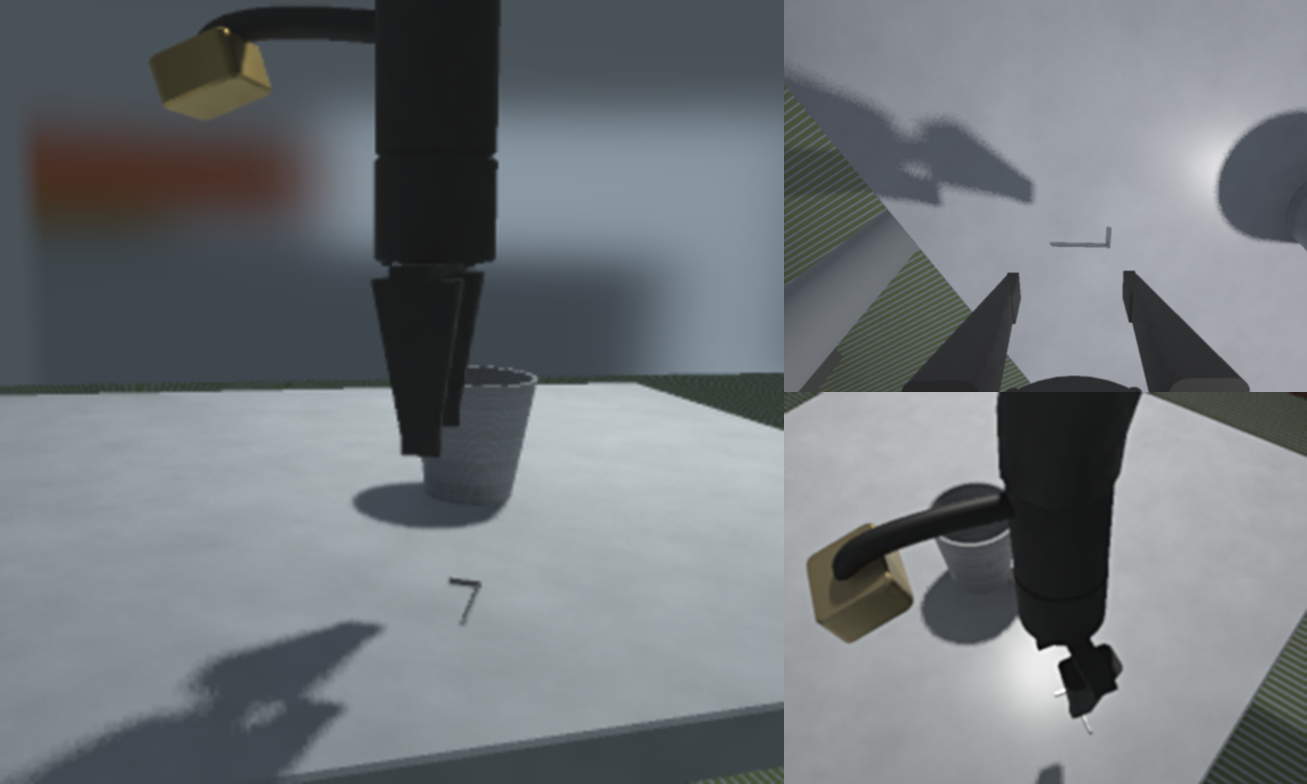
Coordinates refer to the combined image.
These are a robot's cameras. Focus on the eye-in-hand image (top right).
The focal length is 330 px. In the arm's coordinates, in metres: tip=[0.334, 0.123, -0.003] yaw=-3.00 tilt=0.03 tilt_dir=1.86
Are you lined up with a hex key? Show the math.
Hex key: at (1088, 245)
Where the gripper would land: (1069, 219)
Gap right in the picture: about 0.014 m
Gap up in the picture: about -0.021 m
Picture right, in the arm's axes = (cos(yaw), sin(yaw)) = (cos(-3.00), sin(-3.00)) = (-0.990, -0.141)
Picture up, in the arm's axes = (-sin(yaw), cos(yaw)) = (0.141, -0.990)
Move = gap right * picture right + gap up * picture up = 0.014 * (-0.990, -0.141) + (-0.021) * (0.141, -0.990) = (-0.017, 0.019) m
Target = tip + move = (0.334, 0.123) + (-0.017, 0.019) = (0.317, 0.142) m
Distance to move = sqrt((-0.017)^2 + 0.019^2) = 0.025 m
Lined up (within 0.02 m)? 0.025 >= 0.02, so no
